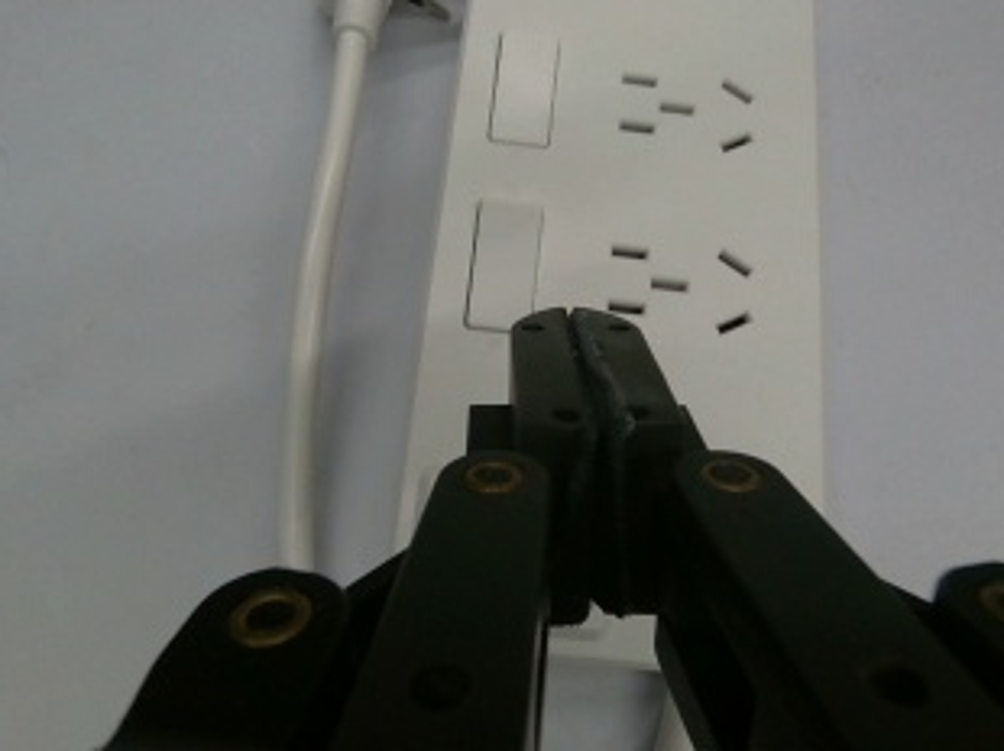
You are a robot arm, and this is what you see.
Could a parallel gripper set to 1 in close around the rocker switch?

yep

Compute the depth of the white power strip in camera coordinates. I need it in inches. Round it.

~6 in

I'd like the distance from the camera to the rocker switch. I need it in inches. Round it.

~6 in

